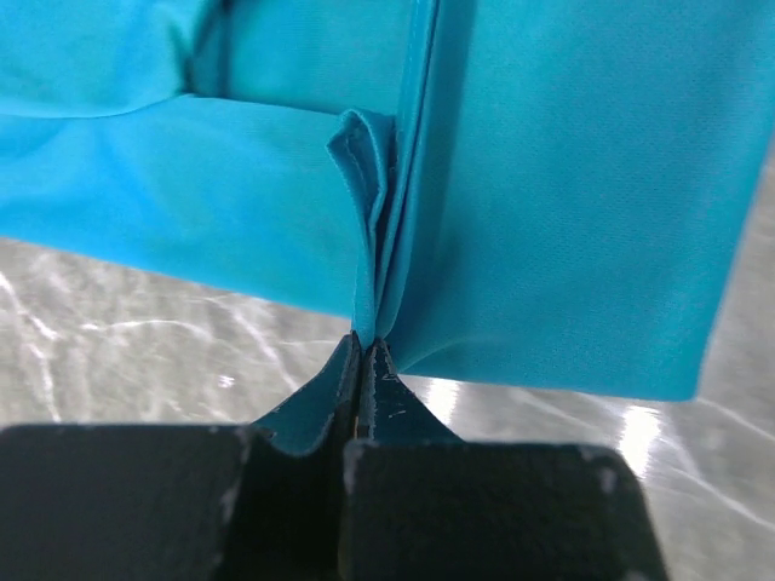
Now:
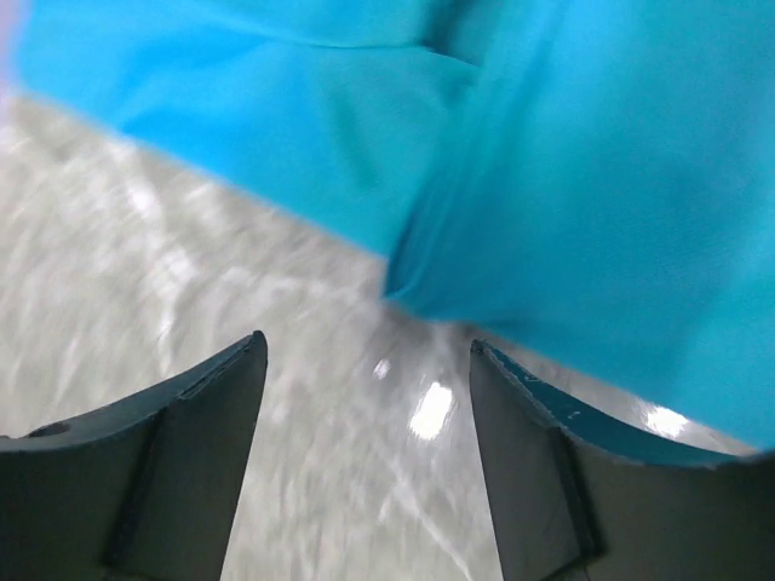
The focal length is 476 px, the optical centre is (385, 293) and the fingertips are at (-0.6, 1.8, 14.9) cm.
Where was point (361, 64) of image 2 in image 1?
[149, 124]
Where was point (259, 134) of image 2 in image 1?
[92, 206]
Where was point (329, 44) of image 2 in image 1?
[115, 112]
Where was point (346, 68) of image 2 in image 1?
[139, 130]
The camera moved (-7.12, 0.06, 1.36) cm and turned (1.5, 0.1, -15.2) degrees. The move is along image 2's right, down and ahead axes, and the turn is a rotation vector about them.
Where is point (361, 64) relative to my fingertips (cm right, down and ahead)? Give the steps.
Same point in image 1: (149, 124)
Lens distortion: small
Without the rotation = (149, 124) rotated by (-1.5, -0.1, 15.2) degrees = (201, 82)
Shift in x = 201 - 361 = -160 px
Pixels from centre = 201 - 385 = -184 px
Depth = (focal length · move right - pixels from centre · move ahead) / shift = (476 · (-7.12) - (-184) · 1.36) / (-160) = (-3389.12 - (-250.24)) / (-160) = -3138.88 / (-160) = 19.6 cm
Right of the camera = (x - centre x) · depth / focal length = (361 - 385) · 19.6 / 476 = -1.0 cm
Down from the camera = (y - centre y) · depth / focal length = (64 - 293) · 19.6 / 476 = -9.4 cm
Offset = (right, down, depth) - fingertips = (-1.0, -9.4, 19.6) - (-0.6, 1.8, 14.9) = (-0.4, -11.2, 4.7) cm
Between the fingers? no
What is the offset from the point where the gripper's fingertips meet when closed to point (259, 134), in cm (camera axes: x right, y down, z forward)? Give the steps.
Same point in image 1: (92, 206)
Lens distortion: small
Without the rotation = (92, 206) rotated by (-1.5, -0.1, 15.2) degrees = (124, 145)
Shift in x = 124 - 259 = -135 px
Pixels from centre = 124 - 385 = -261 px
Depth = (focal length · move right - pixels from centre · move ahead) / shift = (476 · (-7.12) - (-261) · 1.36) / (-135) = (-3389.12 - (-354.96)) / (-135) = -3034.16 / (-135) = 22.5 cm
Right of the camera = (x - centre x) · depth / focal length = (259 - 385) · 22.5 / 476 = -6.0 cm
Down from the camera = (y - centre y) · depth / focal length = (134 - 293) · 22.5 / 476 = -7.5 cm
Offset = (right, down, depth) - fingertips = (-6.0, -7.5, 22.5) - (-0.6, 1.8, 14.9) = (-5.4, -9.3, 7.6) cm
Between the fingers? no
